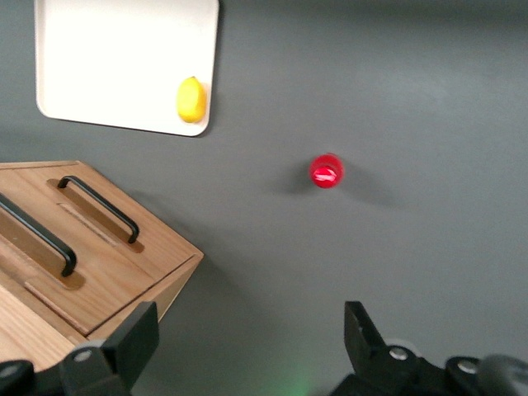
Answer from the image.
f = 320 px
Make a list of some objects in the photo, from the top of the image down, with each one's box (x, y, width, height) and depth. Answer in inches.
1. white tray: [35, 0, 184, 136], 24.6 in
2. yellow lemon: [177, 77, 29, 46], 22.3 in
3. red cylindrical object: [309, 153, 36, 35], 16.5 in
4. wooden drawer box: [0, 162, 203, 208], 17.9 in

